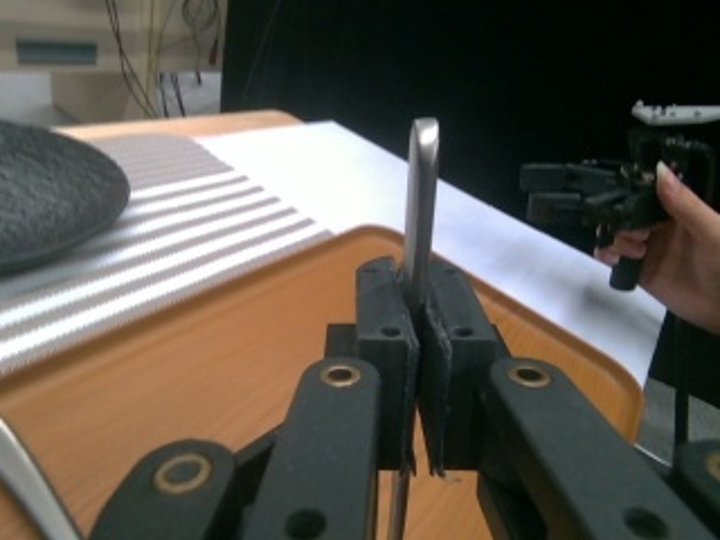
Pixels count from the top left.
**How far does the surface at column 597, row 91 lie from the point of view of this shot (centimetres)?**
104.0 centimetres

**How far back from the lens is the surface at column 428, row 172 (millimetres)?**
82 millimetres

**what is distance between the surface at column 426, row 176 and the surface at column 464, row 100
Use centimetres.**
125.5 centimetres

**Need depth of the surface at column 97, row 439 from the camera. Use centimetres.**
22.3 centimetres

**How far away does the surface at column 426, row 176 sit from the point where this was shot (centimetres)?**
8.3 centimetres

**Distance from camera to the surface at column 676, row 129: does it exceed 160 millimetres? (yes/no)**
Yes

